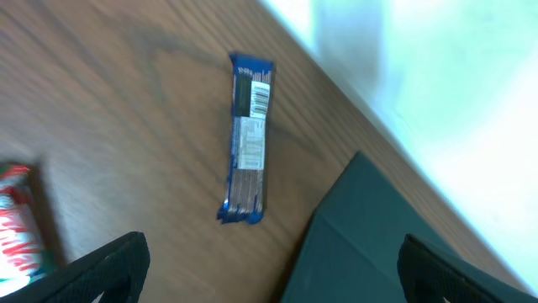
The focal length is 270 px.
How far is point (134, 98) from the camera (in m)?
0.211
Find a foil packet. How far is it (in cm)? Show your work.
Position in the image: (244, 205)
Endpoints: (240, 220), (253, 57)
Apparent size = sqrt((253 - 240)**2 + (220 - 57)**2) = 164 px
Physical size ~ 13.6 cm
Depth = focal length * physical size / apparent size = 270 * 13.6 / 164 = 22.4 cm
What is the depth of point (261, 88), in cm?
22.6
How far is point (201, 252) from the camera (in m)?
0.225
